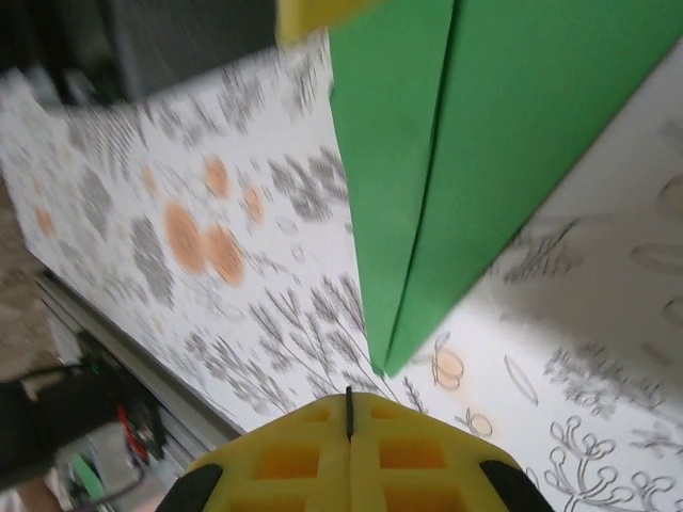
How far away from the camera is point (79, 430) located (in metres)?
0.382

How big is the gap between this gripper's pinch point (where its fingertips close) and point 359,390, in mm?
69

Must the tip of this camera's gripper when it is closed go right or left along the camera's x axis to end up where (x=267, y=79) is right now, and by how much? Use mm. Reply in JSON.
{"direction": "left", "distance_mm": 28}

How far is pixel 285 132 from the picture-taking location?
146mm

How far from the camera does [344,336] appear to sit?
156 millimetres

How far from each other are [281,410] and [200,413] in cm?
11.8

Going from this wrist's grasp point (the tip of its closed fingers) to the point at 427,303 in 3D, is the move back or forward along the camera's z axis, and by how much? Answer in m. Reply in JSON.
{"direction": "forward", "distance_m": 0.031}

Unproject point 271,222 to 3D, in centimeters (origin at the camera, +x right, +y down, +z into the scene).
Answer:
(-2.9, -1.3, 16.7)

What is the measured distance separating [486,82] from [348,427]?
7.9 centimetres

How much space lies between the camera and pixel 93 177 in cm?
30.2

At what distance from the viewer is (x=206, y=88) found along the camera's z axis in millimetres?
170

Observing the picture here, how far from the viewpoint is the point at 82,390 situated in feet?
1.290

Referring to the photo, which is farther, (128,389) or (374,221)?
(128,389)

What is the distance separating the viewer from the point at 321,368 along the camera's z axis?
172mm

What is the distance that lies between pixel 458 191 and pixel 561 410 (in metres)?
0.061

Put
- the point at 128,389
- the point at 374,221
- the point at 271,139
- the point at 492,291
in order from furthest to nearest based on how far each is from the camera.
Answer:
1. the point at 128,389
2. the point at 271,139
3. the point at 374,221
4. the point at 492,291

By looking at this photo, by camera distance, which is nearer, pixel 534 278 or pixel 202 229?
pixel 534 278

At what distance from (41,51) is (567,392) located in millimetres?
140

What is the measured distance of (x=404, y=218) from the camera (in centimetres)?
12.0

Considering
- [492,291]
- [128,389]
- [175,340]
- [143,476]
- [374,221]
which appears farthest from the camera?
[143,476]

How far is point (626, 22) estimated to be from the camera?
0.243 feet

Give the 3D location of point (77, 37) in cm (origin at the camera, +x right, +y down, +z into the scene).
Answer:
(-5.6, -4.5, 8.6)

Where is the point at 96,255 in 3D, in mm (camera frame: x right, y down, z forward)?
(-215, 0, 358)

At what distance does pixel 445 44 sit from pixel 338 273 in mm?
80

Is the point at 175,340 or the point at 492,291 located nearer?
the point at 492,291

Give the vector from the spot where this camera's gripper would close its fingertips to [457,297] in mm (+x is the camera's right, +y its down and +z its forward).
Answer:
(30, -24, 23)
